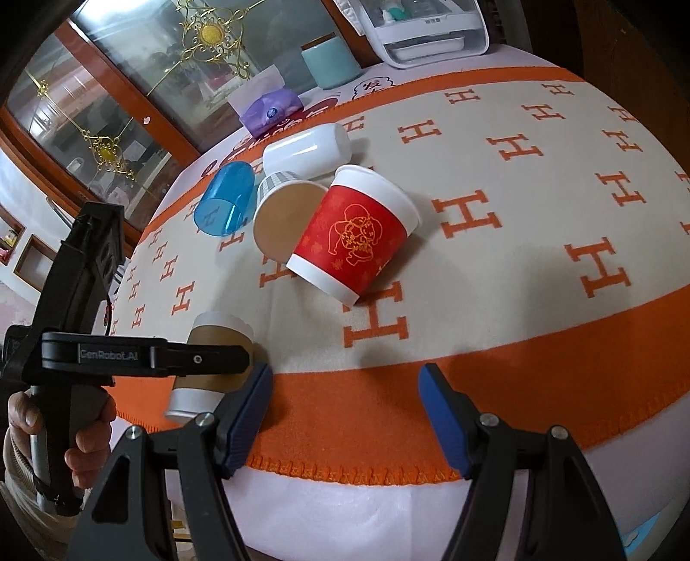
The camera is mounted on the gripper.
Suppose the image is rotated so its right edge becomes the top edge. Would the teal jar be below or above the blue plastic cup seen at (221, 209)?

Above.

If the picture were rotated 90 degrees clockwise, would the blue plastic cup seen at (221, 209) appear above or below the teal jar?

Above.

Does the teal jar fail to be farther from the lens than the red cup seen at (365, 217)?

No.

